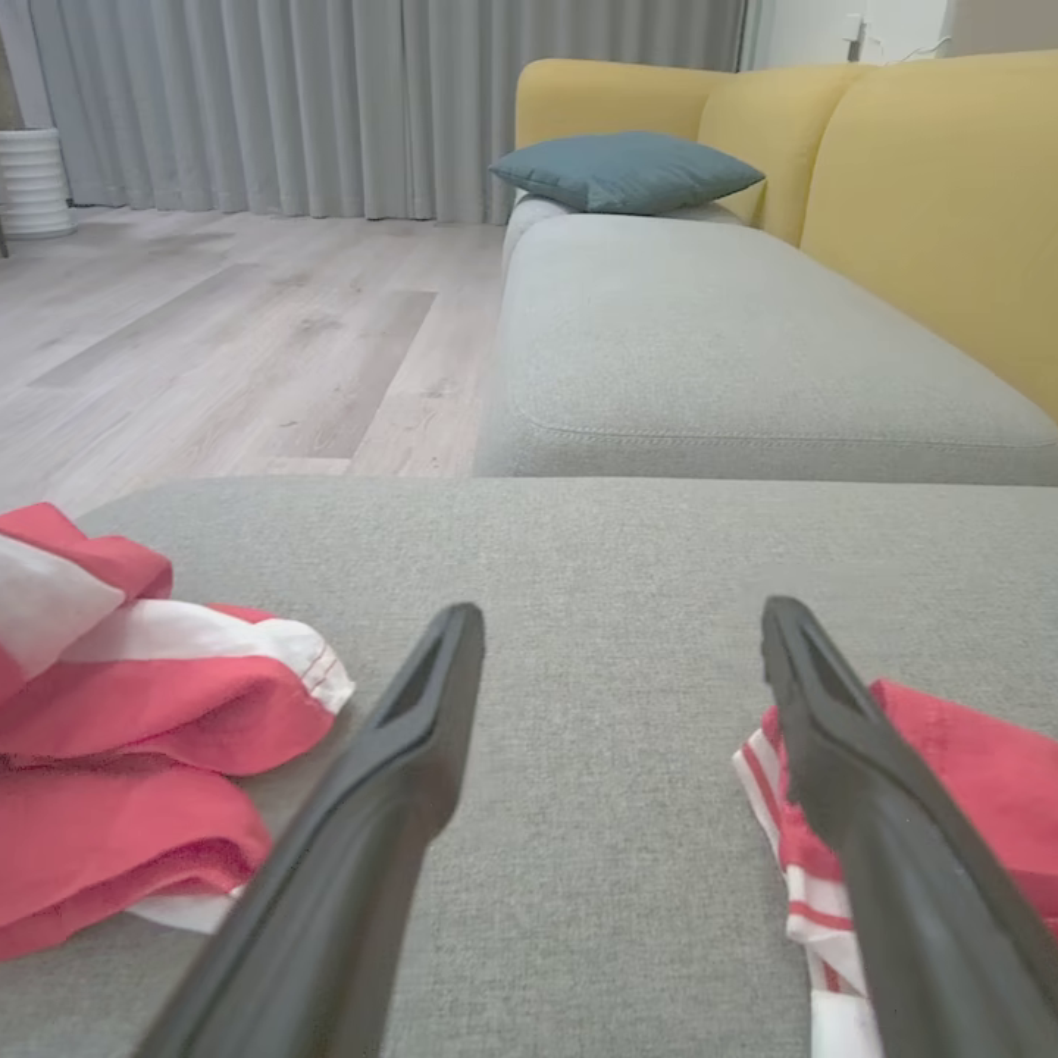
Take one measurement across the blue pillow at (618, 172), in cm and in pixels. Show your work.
Physical size ≈ 63.9 cm
Opposite edges: (492, 172), (760, 172)
Size in the image = 760 − 492 = 268 px
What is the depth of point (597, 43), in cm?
314.1
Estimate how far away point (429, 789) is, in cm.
8.0
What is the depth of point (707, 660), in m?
0.288
